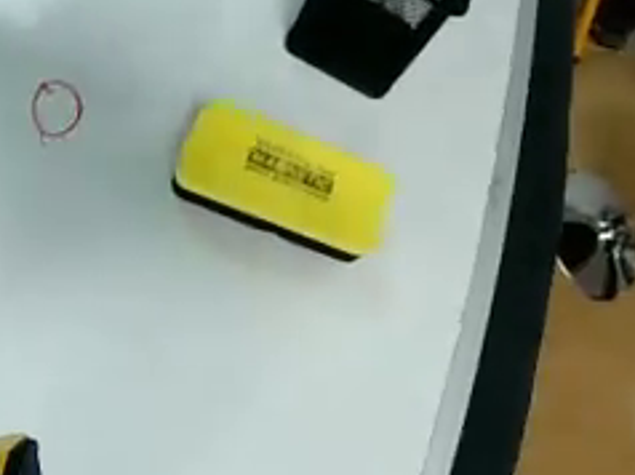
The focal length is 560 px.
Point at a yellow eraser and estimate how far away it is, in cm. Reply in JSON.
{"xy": [249, 169], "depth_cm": 27.4}
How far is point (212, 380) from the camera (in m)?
0.26
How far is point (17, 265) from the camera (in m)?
0.24
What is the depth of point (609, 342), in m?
1.39
